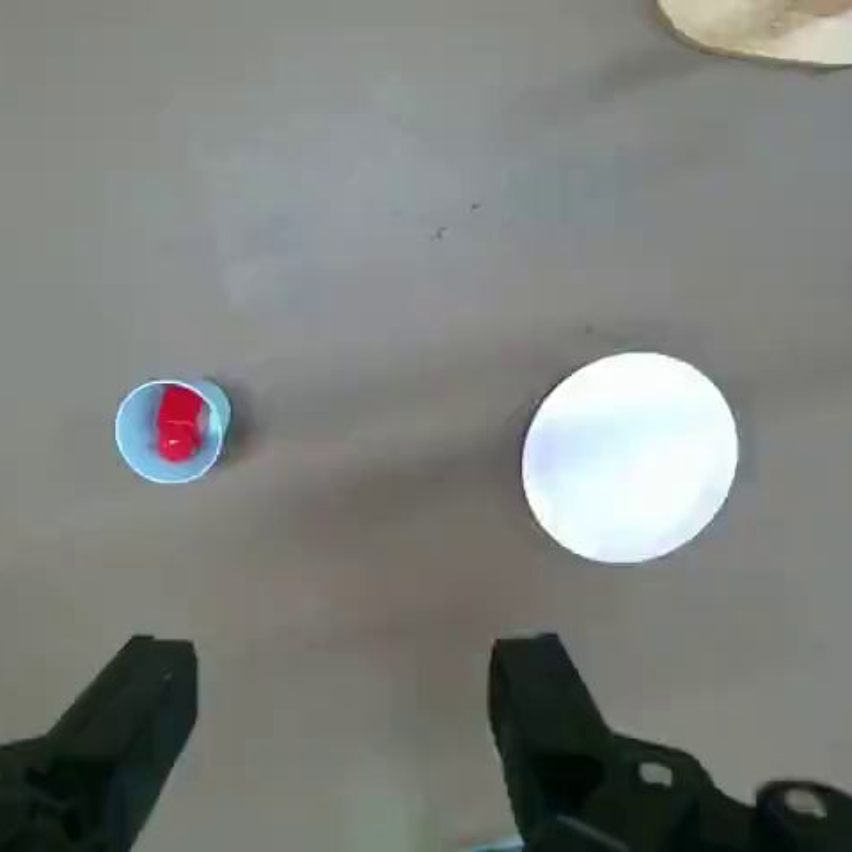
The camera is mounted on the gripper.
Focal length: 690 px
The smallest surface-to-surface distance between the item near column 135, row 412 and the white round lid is 23.8 cm.
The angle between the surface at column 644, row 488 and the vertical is 88 deg.
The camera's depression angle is 77 deg.
